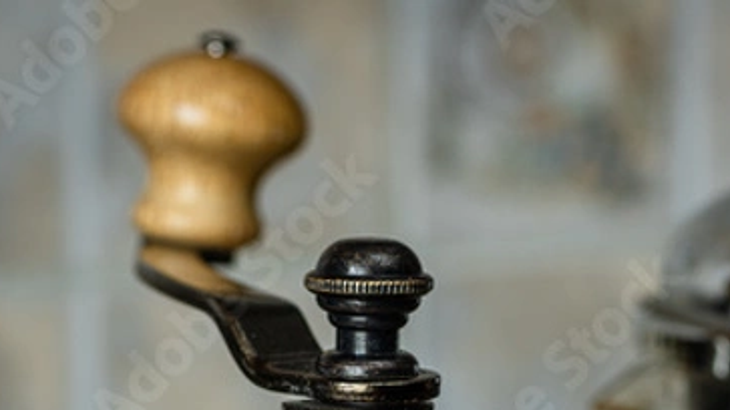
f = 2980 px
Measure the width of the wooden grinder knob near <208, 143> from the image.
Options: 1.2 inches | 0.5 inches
1.2 inches
